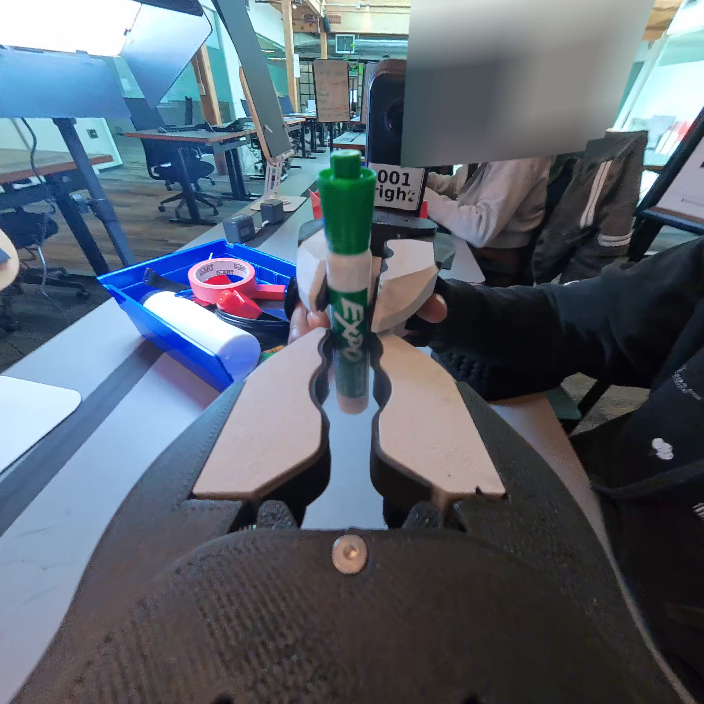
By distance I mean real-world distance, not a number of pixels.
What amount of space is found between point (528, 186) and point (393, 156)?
2.755ft

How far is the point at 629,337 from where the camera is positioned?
12.41 inches

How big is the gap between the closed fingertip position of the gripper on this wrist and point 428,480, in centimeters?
8.9

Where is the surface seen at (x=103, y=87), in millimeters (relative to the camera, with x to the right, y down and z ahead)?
(-402, -428, 477)

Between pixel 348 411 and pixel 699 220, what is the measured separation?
743 millimetres

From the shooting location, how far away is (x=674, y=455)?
0.254 m

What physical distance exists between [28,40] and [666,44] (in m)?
7.401

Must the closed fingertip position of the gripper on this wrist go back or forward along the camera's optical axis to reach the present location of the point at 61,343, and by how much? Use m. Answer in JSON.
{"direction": "forward", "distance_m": 0.322}

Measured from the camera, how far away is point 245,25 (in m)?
0.873

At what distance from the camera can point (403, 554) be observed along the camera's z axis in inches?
1.96

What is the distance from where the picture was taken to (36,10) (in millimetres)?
350

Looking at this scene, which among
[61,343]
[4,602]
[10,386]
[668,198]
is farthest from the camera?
[668,198]

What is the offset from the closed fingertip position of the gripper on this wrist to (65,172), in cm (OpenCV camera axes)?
(-144.2, -89.7, 134.4)

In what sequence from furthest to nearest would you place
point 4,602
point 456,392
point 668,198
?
point 668,198 → point 4,602 → point 456,392

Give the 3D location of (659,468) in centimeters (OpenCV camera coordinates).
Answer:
(27.1, 10.2, 26.0)

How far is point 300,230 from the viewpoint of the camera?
0.174 m

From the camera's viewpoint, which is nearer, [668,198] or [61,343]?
[61,343]

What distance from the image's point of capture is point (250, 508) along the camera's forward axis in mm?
62

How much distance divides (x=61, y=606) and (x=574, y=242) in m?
1.246

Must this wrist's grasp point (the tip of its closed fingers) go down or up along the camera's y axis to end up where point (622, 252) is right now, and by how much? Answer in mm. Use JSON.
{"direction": "up", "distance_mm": 273}

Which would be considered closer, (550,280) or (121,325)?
(121,325)

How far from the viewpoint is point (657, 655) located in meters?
0.216

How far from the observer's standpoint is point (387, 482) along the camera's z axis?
2.85 inches

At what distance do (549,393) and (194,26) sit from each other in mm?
709

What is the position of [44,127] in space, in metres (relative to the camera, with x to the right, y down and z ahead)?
(-4.052, -2.961, 3.888)

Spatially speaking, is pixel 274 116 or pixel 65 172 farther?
pixel 65 172

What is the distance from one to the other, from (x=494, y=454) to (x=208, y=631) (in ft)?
0.210
